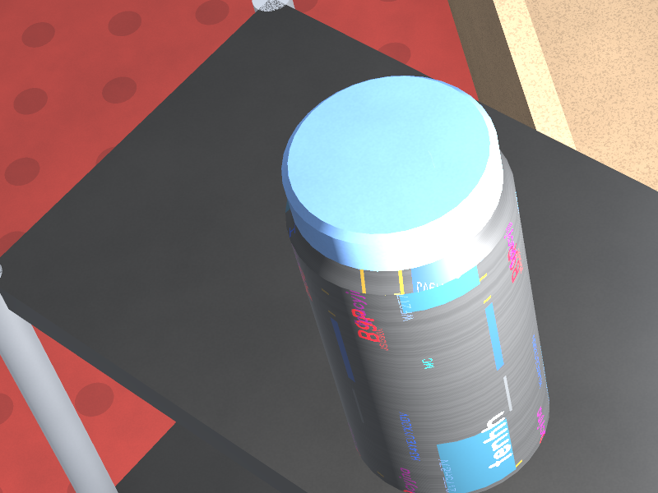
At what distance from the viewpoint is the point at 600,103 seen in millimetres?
1093

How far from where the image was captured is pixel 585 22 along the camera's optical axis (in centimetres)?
113.2

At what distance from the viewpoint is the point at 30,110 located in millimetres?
1172

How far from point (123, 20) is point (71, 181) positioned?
0.13 m

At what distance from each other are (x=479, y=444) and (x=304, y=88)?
187mm

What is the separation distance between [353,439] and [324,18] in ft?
2.03

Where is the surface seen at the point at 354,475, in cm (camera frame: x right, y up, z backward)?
(0.8, -7.0, -59.6)

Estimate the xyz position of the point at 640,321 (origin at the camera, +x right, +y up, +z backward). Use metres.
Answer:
(0.098, -0.024, -0.611)

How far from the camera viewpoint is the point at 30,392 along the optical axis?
715 mm

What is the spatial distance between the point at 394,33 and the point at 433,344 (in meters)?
0.66

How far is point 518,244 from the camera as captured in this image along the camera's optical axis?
0.52 m

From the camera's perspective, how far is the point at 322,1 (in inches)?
46.64

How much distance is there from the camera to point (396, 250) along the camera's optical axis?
0.49 metres

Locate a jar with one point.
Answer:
[419, 282]

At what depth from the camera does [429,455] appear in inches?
22.02

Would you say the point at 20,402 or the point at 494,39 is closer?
the point at 494,39

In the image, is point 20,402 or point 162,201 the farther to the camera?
point 20,402

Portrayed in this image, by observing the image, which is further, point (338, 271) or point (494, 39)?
point (494, 39)
